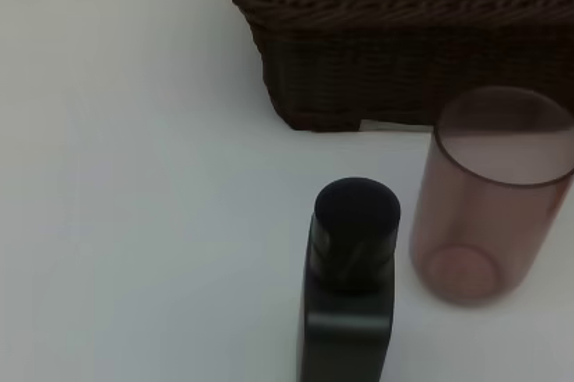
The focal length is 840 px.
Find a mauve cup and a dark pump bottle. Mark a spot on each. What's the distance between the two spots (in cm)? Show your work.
Mauve cup: at (491, 197), depth ≈ 36.6 cm
Dark pump bottle: at (346, 321), depth ≈ 31.3 cm
Offset across the image ≈ 8.6 cm
Depth offset = 36.6 - 31.3 = 5.3 cm
Distance = sqrt(offset across the image^2 + depth offset^2) = sqrt(8.6^2 + 5.3^2) = 10.1 cm
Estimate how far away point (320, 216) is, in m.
0.300
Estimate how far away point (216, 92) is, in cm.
53.0
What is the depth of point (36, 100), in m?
0.522
